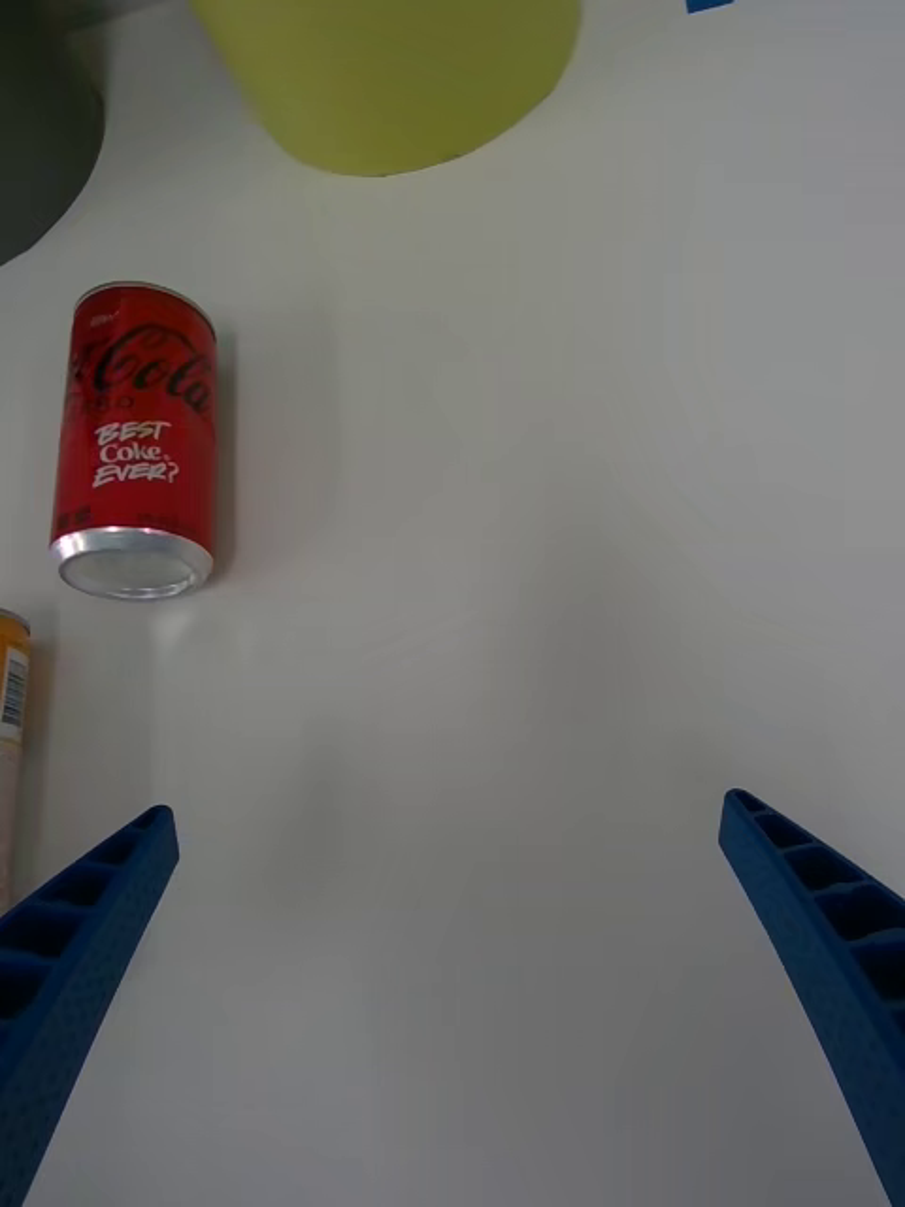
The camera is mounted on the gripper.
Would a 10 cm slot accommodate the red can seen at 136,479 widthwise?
yes
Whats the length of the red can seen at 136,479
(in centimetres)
Looks like 11.2 cm.
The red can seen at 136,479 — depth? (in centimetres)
The camera is 23.7 cm from the red can seen at 136,479.
